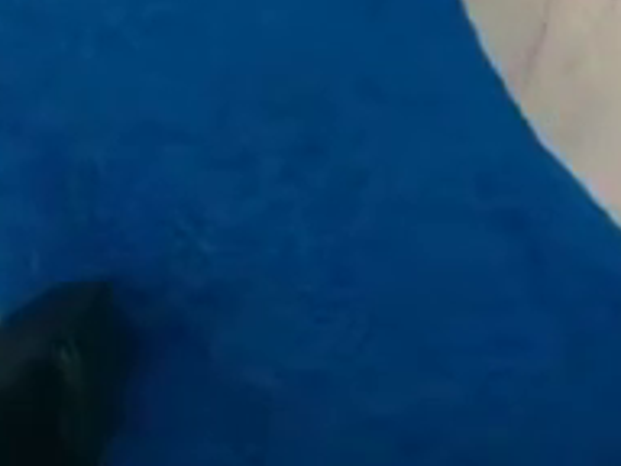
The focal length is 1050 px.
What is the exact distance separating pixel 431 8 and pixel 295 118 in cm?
1.8

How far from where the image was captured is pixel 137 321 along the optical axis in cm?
10.0

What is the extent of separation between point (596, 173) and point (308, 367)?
33 millimetres

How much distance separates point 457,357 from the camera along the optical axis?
9.7 cm

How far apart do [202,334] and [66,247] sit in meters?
0.02

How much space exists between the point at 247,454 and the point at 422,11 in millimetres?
46

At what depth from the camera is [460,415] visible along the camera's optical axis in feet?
0.31

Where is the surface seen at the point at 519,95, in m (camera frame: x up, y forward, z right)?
(0.014, 0.104, 0.021)

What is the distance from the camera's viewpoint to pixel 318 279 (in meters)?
0.10

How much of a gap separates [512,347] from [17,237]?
0.05 m

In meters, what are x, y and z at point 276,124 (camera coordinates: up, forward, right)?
(0.011, 0.102, -0.003)

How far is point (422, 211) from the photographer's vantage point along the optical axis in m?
0.10

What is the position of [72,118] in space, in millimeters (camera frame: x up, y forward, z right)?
(11, 103, -24)

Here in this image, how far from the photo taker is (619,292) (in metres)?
0.10

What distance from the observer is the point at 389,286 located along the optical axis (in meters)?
0.10

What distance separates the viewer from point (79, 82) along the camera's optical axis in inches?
4.10

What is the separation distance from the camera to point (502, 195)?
99 mm
